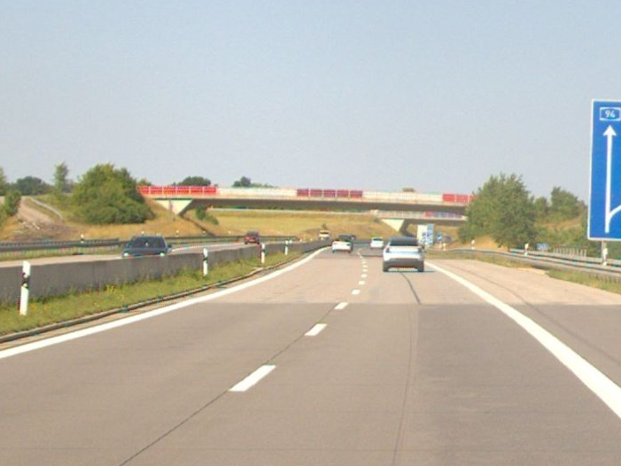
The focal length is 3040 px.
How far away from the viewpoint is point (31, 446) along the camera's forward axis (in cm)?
2189

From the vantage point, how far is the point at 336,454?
69.1 feet

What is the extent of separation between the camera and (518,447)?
21868mm

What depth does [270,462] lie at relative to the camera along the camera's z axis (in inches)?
792

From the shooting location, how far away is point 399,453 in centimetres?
2122

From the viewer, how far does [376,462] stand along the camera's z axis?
20.2m

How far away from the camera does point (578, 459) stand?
20.5 metres

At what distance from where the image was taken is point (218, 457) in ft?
68.1
